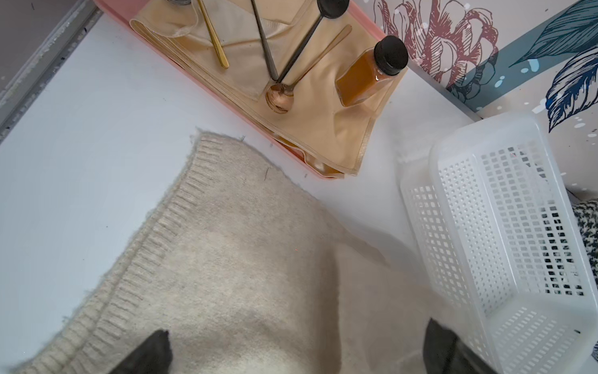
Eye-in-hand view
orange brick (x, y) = Not in the image
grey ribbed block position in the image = Not in view
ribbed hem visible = Yes
